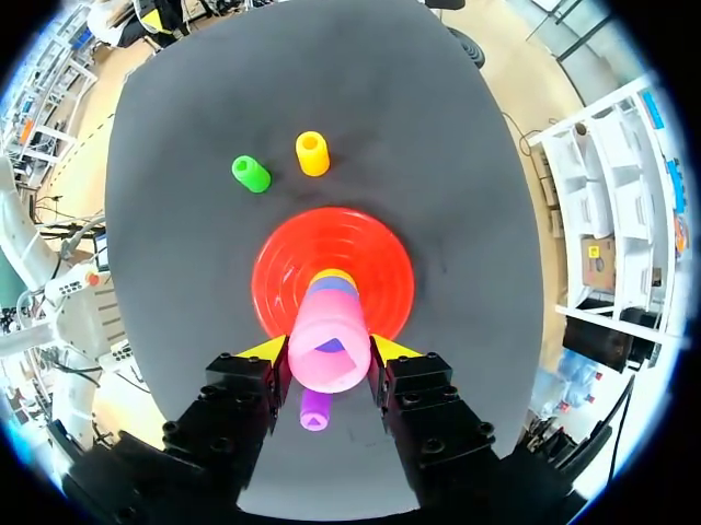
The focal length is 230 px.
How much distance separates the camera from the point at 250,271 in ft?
0.80

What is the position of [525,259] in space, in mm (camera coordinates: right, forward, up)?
(254, 238, -6)

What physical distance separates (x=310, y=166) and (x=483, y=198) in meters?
0.21

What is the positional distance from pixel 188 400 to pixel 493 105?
647 mm

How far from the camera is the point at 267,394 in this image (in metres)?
0.07

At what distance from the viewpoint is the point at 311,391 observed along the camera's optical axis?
240 millimetres

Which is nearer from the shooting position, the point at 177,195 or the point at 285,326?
the point at 285,326

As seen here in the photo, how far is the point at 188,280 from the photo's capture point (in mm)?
246

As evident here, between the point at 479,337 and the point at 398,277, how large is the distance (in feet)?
0.49

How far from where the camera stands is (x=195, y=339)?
248 millimetres

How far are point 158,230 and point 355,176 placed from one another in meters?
0.27

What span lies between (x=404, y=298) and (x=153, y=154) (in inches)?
15.62

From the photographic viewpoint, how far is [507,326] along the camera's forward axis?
0.24 m

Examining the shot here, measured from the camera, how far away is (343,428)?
246 mm

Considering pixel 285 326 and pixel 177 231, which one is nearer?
pixel 285 326

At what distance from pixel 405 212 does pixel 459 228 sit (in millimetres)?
68

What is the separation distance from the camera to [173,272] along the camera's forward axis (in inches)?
9.70

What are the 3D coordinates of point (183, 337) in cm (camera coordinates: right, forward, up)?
(-20.8, 24.8, -11.1)

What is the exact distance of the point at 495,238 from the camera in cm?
23.9

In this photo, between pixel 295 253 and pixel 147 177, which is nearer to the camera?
pixel 295 253

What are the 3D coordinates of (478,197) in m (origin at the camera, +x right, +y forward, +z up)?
(0.171, 0.239, 0.071)
